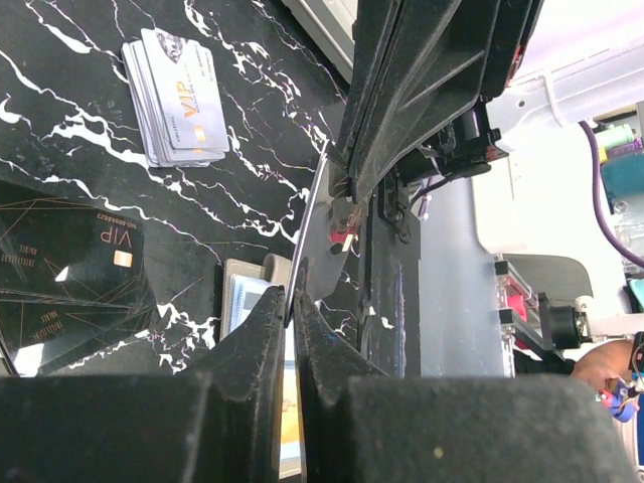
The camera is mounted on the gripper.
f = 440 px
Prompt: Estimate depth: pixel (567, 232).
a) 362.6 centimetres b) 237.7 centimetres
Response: b

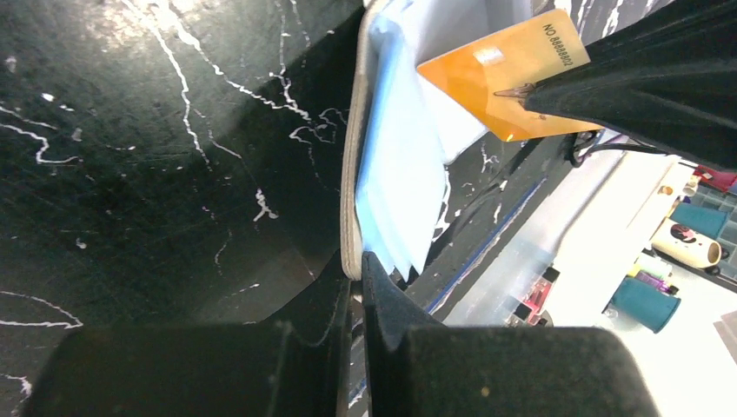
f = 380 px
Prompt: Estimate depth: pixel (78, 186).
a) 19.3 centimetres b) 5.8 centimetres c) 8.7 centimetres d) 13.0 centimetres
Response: c

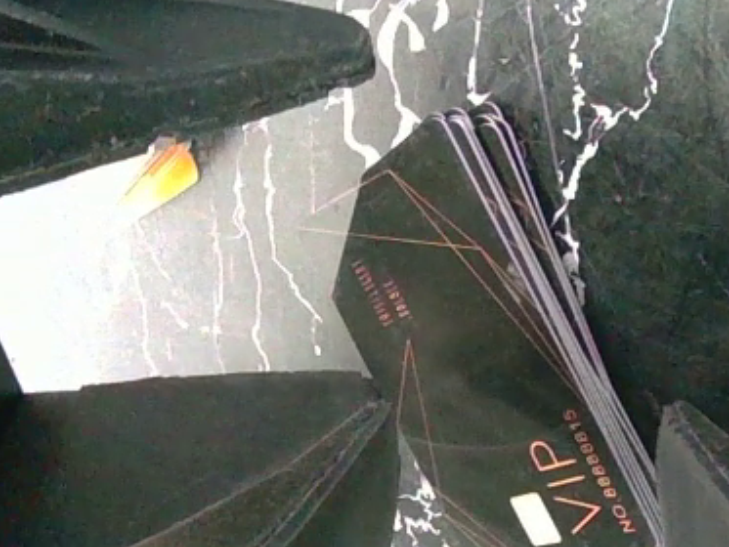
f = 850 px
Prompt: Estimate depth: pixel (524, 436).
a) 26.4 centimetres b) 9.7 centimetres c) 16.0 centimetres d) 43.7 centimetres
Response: c

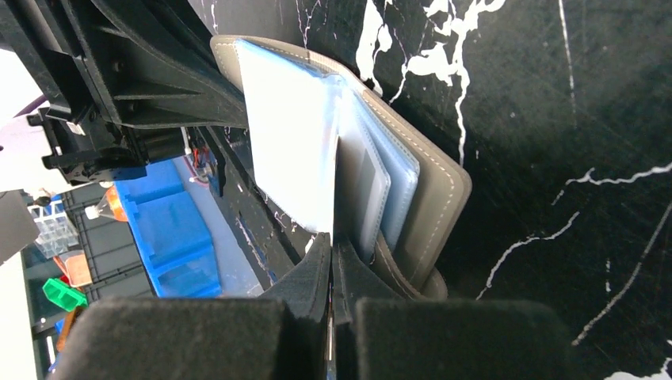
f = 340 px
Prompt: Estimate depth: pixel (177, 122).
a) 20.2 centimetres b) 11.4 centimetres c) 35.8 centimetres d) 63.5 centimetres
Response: a

